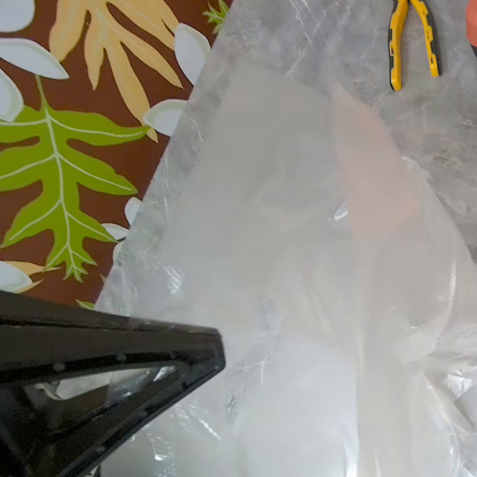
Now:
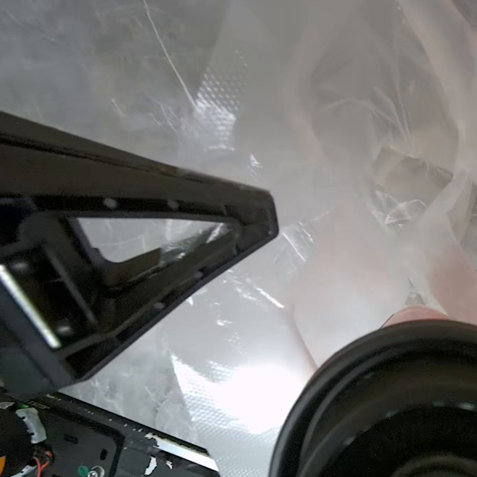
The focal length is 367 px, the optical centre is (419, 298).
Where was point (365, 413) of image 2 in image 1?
moved
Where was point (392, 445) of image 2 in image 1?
moved
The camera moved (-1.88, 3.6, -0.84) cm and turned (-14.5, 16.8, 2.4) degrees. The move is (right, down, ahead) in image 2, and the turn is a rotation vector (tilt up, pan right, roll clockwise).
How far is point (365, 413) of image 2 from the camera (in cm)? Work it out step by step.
Same point in image 1: it moved, so can't triangulate
Depth by eye ≈ 7.9 cm
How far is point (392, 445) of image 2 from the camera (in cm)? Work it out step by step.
Same point in image 1: it moved, so can't triangulate
Depth by eye ≈ 8.0 cm
